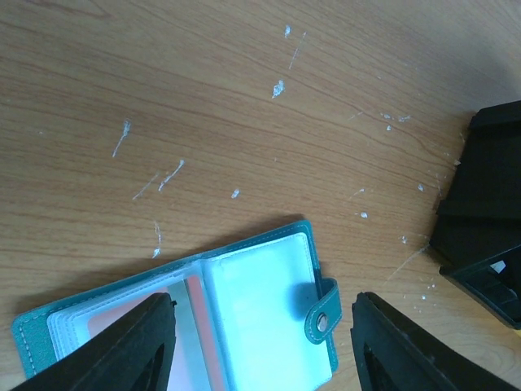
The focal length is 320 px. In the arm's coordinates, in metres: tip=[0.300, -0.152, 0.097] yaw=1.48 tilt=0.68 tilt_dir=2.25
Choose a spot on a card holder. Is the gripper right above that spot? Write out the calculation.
Card holder: pixel (272, 313)
Where the gripper would land: (187, 267)
Gap right in the image: about 0.047 m
Gap up in the image: about -0.029 m
Image right, in the arm's axes = (cos(yaw), sin(yaw)) = (cos(1.48), sin(1.48)) = (0.091, 0.996)
Image up, in the arm's axes = (-sin(yaw), cos(yaw)) = (-0.996, 0.091)
Move = gap right * image right + gap up * image up = 0.047 * (0.091, 0.996) + (-0.029) * (-0.996, 0.091) = (0.033, 0.044) m
Target = tip + move = (0.300, -0.152) + (0.033, 0.044) = (0.333, -0.108) m
Length of the move = sqrt(0.033^2 + 0.044^2) = 0.055 m
Lined up (within 0.02 m)? 0.055 >= 0.02, so no
